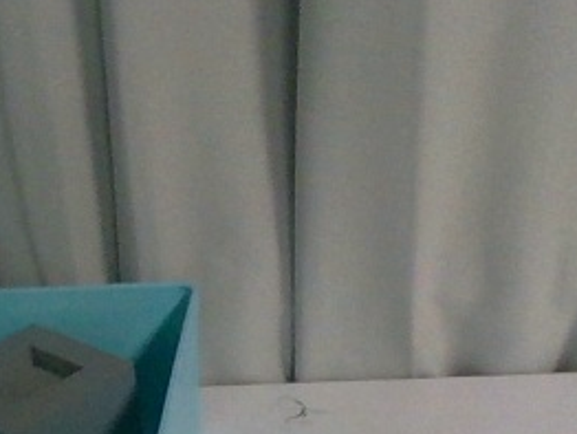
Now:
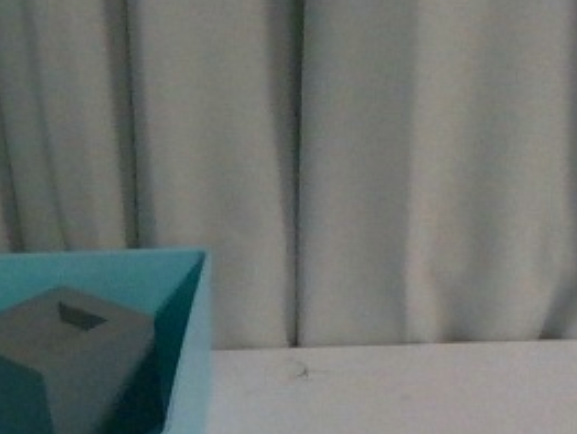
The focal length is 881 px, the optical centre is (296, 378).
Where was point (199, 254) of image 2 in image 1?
[184, 289]
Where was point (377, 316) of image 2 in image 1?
[380, 347]
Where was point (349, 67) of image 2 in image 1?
[349, 82]
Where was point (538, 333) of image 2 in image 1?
[555, 365]
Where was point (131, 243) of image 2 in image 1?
[110, 272]
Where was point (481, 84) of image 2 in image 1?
[495, 99]
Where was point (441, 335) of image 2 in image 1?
[450, 369]
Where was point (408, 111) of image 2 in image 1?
[415, 130]
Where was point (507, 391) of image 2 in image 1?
[524, 433]
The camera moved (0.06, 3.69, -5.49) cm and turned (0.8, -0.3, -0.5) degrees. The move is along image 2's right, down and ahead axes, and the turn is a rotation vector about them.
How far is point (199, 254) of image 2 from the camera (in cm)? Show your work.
Match in image 1: (184, 289)
Lens distortion: small
Without the rotation = (184, 289) rotated by (-0.8, 0.3, 0.5) degrees = (190, 301)
Shift in y = 301 − 254 = 47 px
Pixels from centre = 301 − 378 = -77 px
Depth = (focal length × move down − pixels from centre × move ahead) / shift = (881 × 3.69 − (-77) × (-5.49)) / 47 = (3250.89 − 422.73) / 47 = 2828.16 / 47 = 60.2 cm
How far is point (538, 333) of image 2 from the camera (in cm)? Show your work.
Match in image 1: (555, 365)
Lens distortion: small
Without the rotation = (555, 365) rotated by (-0.8, 0.3, 0.5) degrees = (560, 380)
Shift in y = 380 − 333 = 47 px
Pixels from centre = 380 − 378 = 2 px
Depth = (focal length × move down − pixels from centre × move ahead) / shift = (881 × 3.69 − 2 × (-5.49)) / 47 = (3250.89 − (-10.98)) / 47 = 3261.87 / 47 = 69.4 cm
